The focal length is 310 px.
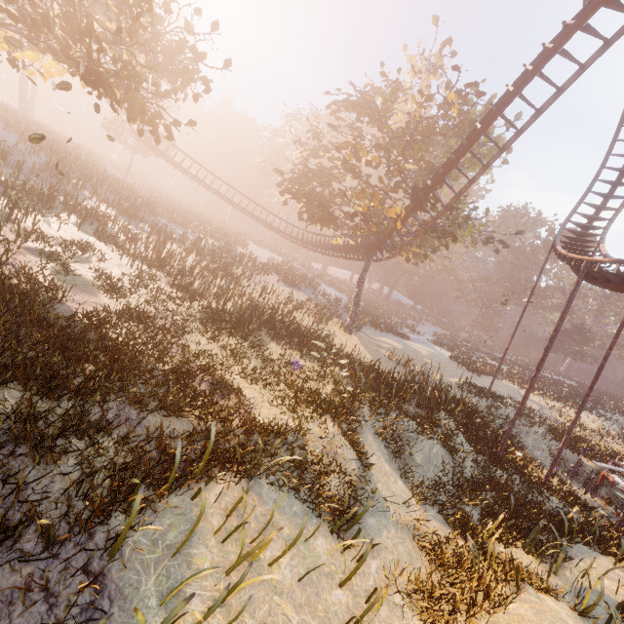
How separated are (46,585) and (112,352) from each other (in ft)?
17.1

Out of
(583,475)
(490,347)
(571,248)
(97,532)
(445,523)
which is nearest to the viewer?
(97,532)

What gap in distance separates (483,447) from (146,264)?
1884 cm

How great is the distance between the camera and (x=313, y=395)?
11984mm

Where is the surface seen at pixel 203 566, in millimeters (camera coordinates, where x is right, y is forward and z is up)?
(-1640, 4707, -3847)

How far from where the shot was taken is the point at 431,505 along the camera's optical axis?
33.0 ft

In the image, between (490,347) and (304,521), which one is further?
(490,347)

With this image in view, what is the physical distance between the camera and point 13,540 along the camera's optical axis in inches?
147

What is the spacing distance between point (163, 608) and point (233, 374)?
23.6ft

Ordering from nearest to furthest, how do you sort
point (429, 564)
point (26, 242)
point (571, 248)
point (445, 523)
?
point (429, 564) → point (445, 523) → point (26, 242) → point (571, 248)

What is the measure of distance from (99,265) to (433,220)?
1749 centimetres

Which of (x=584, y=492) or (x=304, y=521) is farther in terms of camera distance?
(x=584, y=492)

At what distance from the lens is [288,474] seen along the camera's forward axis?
707cm

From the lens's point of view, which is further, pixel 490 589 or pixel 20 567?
pixel 490 589

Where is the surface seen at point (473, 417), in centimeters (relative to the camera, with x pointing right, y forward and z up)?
(799, 1545, -524)

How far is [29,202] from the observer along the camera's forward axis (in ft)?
45.6

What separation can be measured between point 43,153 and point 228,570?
32.6 meters

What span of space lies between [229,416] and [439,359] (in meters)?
26.7

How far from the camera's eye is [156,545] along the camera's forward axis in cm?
451

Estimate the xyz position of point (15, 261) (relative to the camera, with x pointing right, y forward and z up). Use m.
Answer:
(-9.01, 9.47, 1.52)

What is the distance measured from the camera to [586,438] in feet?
66.5

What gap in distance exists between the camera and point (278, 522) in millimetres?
6406

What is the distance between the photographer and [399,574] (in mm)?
7023
